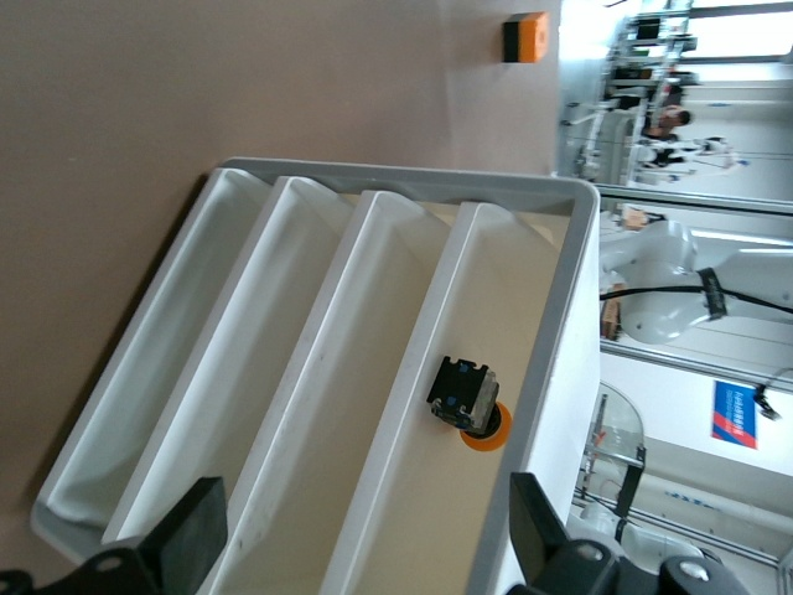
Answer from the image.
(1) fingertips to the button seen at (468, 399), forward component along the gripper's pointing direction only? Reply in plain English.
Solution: Around 114 millimetres to go.
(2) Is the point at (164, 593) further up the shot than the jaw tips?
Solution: No.
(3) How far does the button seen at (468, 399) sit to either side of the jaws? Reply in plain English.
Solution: Just about 50 millimetres to the right.
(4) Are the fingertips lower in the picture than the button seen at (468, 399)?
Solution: Yes.
